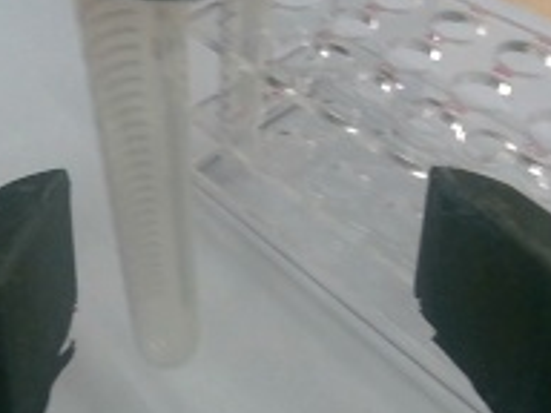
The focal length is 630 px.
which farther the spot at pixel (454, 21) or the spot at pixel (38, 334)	The spot at pixel (454, 21)
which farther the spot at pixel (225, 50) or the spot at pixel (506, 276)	The spot at pixel (225, 50)
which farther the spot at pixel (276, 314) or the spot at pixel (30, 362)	The spot at pixel (276, 314)
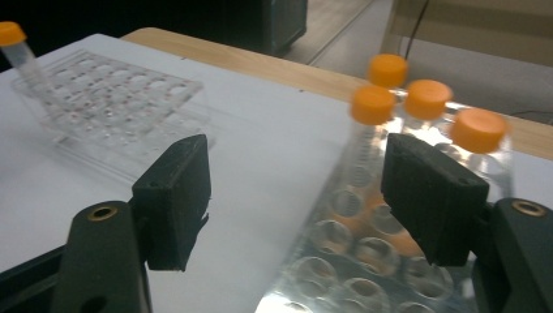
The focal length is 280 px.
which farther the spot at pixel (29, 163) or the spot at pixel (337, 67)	The spot at pixel (337, 67)
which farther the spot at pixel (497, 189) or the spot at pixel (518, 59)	The spot at pixel (518, 59)
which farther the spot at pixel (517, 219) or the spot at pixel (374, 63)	The spot at pixel (374, 63)
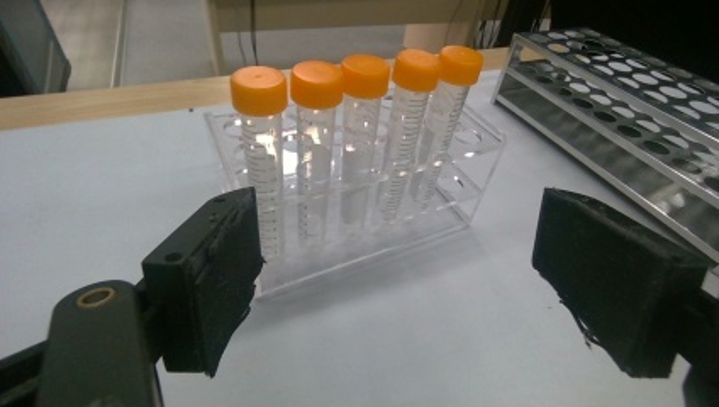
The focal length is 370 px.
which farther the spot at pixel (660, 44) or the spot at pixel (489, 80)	The spot at pixel (660, 44)
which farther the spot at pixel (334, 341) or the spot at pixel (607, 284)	The spot at pixel (334, 341)
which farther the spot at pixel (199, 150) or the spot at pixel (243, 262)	The spot at pixel (199, 150)
